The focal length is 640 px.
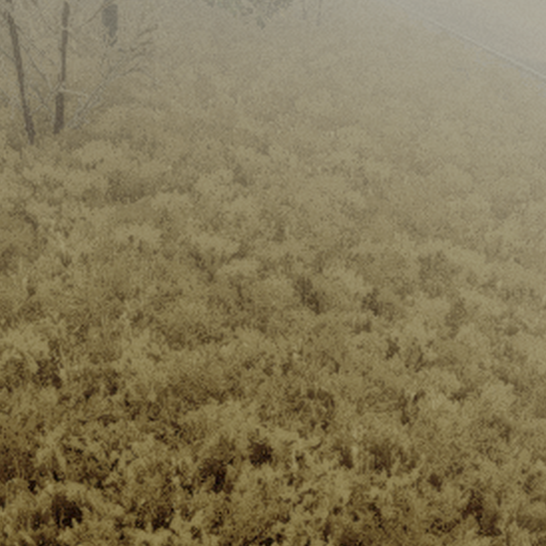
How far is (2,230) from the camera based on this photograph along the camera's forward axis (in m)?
8.40

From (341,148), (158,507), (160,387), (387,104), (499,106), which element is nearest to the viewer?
(158,507)

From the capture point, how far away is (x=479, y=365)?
708 centimetres

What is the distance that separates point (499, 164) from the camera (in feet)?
42.7

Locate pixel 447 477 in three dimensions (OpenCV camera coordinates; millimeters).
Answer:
(1689, 1979, 5818)

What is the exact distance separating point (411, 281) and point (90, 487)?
4.74m

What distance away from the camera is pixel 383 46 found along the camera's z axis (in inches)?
847

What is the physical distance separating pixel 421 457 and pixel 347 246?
390 cm

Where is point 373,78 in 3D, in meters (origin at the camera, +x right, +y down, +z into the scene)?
(2.95, -5.41, 18.39)

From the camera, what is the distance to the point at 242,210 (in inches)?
373

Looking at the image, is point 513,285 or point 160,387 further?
point 513,285

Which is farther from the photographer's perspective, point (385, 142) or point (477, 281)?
point (385, 142)

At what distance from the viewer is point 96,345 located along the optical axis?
6523mm

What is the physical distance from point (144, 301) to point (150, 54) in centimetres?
574

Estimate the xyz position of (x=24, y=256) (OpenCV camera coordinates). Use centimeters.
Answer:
(-294, -15, 849)

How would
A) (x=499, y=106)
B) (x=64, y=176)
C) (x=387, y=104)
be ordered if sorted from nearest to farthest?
(x=64, y=176)
(x=387, y=104)
(x=499, y=106)

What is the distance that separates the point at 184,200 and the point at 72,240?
183 cm

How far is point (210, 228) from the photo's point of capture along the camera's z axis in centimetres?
868

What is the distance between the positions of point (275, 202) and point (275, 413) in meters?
4.26

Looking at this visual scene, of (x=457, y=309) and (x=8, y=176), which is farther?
(x=8, y=176)

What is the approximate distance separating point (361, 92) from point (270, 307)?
10.7 metres

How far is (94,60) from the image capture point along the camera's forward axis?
609 inches

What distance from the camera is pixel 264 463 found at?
5437mm
